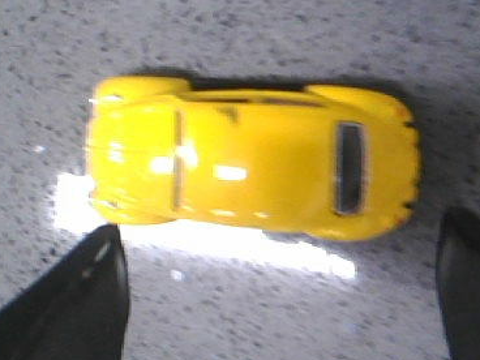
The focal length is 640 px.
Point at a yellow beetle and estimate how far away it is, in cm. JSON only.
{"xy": [320, 162], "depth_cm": 18.0}
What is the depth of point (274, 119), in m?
0.18
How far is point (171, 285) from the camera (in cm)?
21.8
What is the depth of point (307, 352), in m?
0.21
